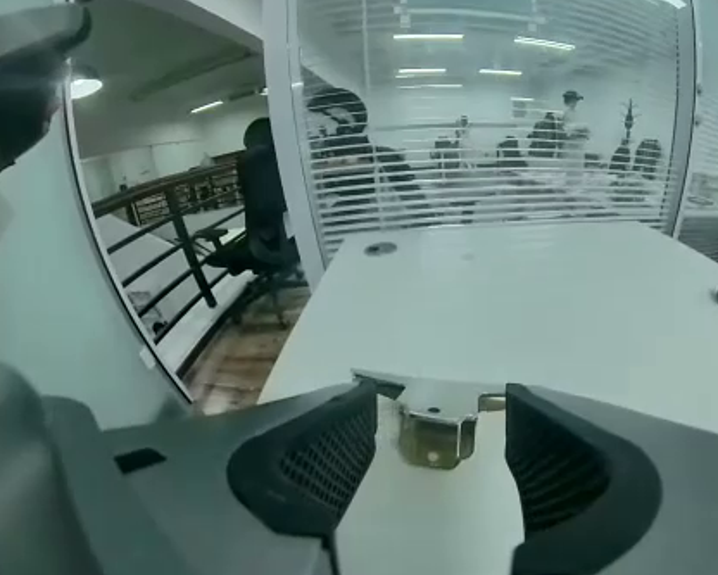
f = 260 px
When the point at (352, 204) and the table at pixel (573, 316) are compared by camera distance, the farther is the point at (352, 204).
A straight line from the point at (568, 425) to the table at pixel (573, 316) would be 0.292 meters long.
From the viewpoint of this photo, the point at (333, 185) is 0.595 meters away.
